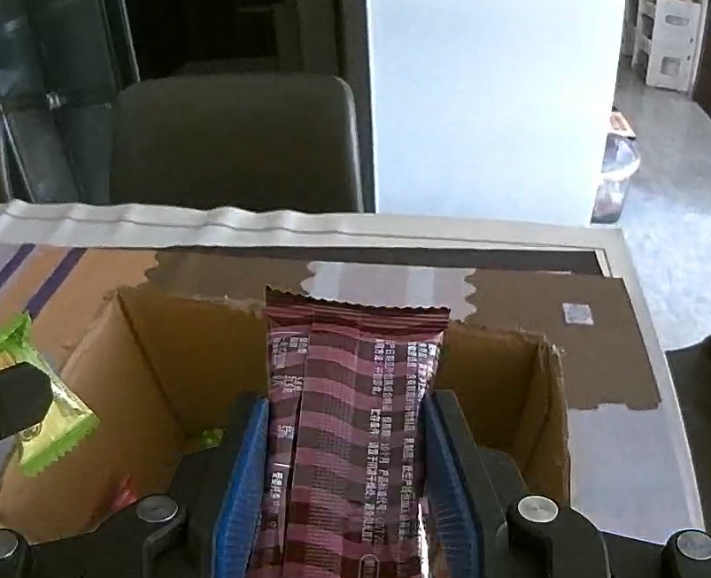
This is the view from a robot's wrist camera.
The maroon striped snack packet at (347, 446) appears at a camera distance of eleven centimetres.
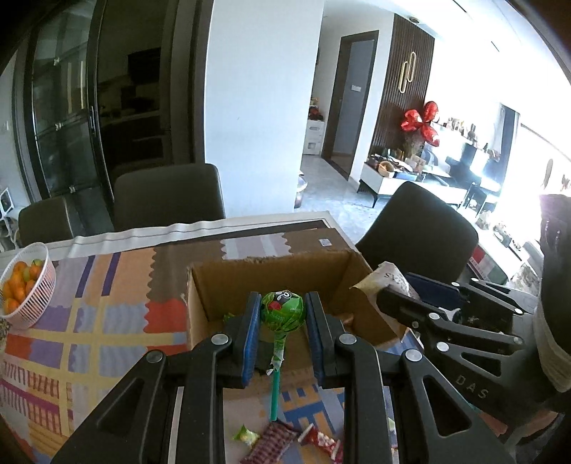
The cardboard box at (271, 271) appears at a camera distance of twenty-nine centimetres.
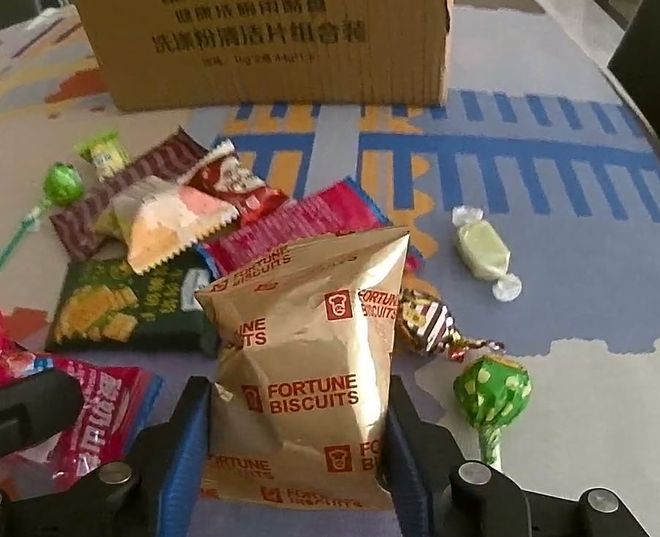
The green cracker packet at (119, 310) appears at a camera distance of seventeen centimetres.
